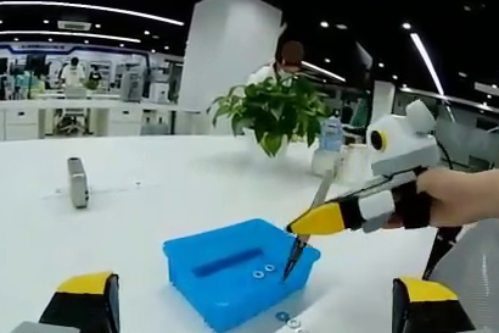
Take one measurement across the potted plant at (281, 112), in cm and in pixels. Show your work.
True span ≈ 31.8 cm
Edges: (231, 128), (321, 101)
Span in pixels = √((321 - 231)² + (128 - 101)²) = 94 px
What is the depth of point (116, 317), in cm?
7.5
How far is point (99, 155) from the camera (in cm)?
71.0
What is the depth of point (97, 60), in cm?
471.6
